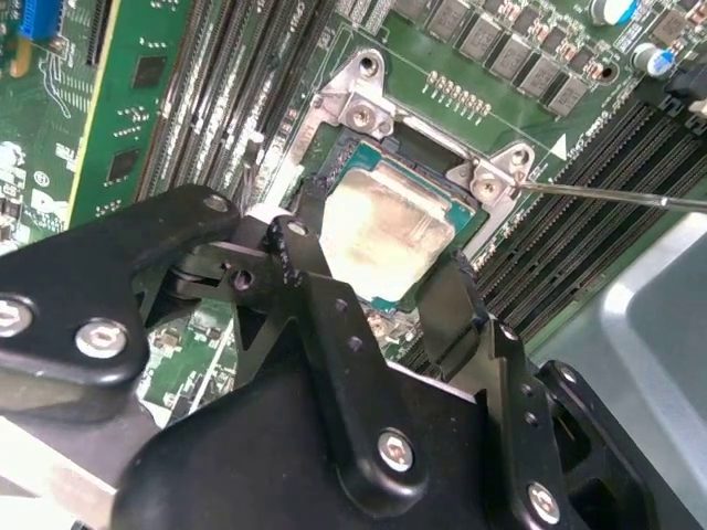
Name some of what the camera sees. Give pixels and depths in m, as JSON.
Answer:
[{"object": "thin lever", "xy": [619, 197], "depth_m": 0.104}]

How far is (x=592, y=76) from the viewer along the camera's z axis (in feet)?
0.411

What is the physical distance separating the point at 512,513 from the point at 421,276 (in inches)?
3.87

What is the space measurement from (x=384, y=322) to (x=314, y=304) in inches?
3.79

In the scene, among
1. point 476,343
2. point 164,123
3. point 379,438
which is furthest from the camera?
point 164,123

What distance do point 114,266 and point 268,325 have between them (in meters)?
0.037

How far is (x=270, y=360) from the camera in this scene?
0.309 ft

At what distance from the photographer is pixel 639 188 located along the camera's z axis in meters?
0.143

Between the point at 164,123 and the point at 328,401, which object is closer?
the point at 328,401

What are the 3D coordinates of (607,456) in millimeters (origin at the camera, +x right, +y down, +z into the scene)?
(54, 41, 92)

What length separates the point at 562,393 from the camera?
10.5 centimetres

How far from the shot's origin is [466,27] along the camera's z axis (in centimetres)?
11.9

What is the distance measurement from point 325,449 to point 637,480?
0.066 metres

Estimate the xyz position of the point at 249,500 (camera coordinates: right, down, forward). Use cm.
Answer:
(-1.2, 2.9, 5.3)

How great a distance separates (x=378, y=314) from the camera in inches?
6.80

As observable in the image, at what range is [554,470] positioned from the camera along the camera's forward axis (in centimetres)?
7.5

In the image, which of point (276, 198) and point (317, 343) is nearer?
point (317, 343)

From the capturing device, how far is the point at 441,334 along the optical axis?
132 mm
